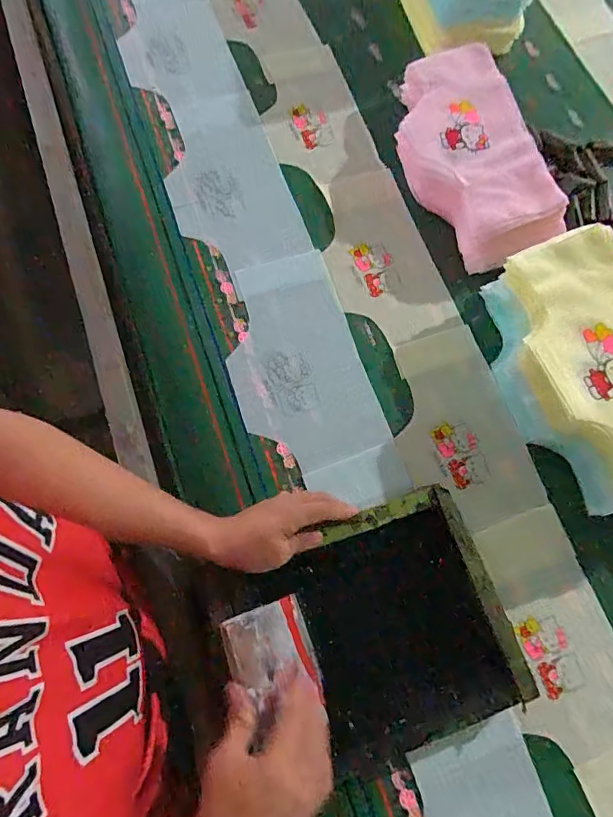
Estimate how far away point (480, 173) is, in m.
0.62
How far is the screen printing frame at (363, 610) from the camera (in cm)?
48.8
